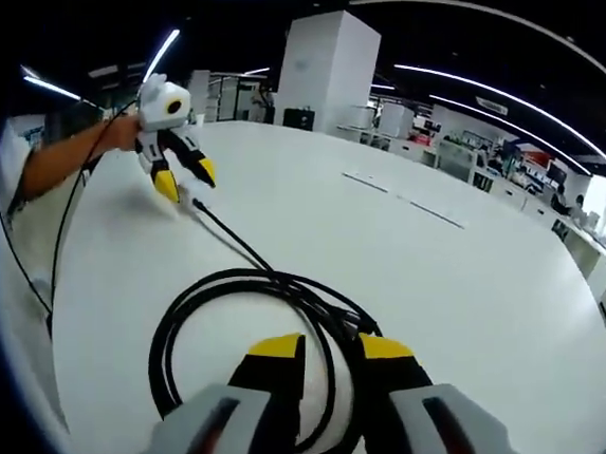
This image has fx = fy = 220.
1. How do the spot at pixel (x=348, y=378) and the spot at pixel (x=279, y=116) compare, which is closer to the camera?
The spot at pixel (x=348, y=378) is closer to the camera.
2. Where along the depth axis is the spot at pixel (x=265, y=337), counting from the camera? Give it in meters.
Approximately 0.143 meters.
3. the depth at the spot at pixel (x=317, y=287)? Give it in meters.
Approximately 0.175 meters.
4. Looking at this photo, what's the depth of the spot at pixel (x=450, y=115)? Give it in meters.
Roughly 4.585 meters from the viewpoint.
